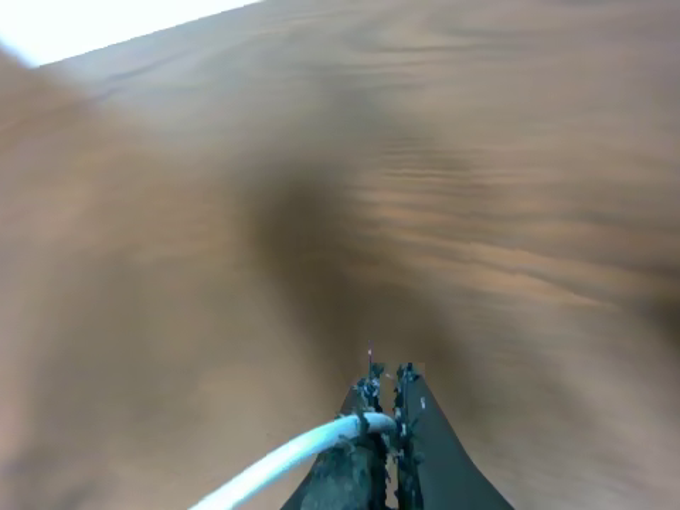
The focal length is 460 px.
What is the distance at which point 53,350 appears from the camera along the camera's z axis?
0.47m

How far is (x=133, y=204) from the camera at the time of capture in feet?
1.67

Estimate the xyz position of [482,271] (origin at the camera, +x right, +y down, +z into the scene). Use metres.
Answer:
(0.089, 0.010, 0.279)

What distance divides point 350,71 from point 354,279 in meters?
0.21

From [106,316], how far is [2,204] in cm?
36.8

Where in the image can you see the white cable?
(298, 458)

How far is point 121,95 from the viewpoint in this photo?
643 millimetres

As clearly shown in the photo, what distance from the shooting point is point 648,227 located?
23.9cm

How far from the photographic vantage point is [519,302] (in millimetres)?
259

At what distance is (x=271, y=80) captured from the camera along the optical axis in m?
0.48

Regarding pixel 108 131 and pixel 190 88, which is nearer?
pixel 190 88

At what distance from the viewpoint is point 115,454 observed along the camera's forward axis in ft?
1.22

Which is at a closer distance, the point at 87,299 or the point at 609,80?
the point at 609,80

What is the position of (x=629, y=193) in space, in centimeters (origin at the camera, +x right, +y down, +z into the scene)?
(16.8, -3.6, 25.2)

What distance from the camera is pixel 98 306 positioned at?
0.46 m

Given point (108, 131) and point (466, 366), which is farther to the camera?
point (108, 131)

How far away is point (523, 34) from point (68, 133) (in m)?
0.62

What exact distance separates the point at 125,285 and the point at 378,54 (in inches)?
12.69
